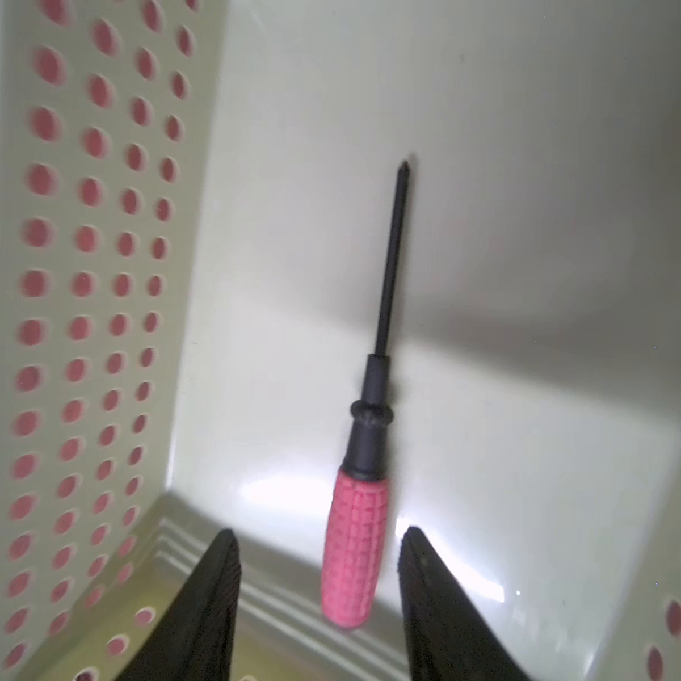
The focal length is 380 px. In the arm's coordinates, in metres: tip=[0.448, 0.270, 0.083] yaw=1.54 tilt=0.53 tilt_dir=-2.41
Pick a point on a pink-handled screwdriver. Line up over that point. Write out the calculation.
Pink-handled screwdriver: pixel (361, 492)
Spot straight below the gripper: (369, 469)
Gap right in the picture: about -0.003 m
Gap up in the picture: about -0.008 m
Picture right, in the arm's axes = (cos(yaw), sin(yaw)) = (cos(1.54), sin(1.54)) = (0.031, 1.000)
Picture up, in the arm's axes = (-sin(yaw), cos(yaw)) = (-1.000, 0.031)
Move = gap right * picture right + gap up * picture up = -0.003 * (0.031, 1.000) + (-0.008) * (-1.000, 0.031) = (0.008, -0.003) m
Target = tip + move = (0.448, 0.270) + (0.008, -0.003) = (0.456, 0.267) m
Length of the move = sqrt(0.008^2 + (-0.003)^2) = 0.009 m
Lined up before the move (within 0.02 m)? 0.009 < 0.02, so yes
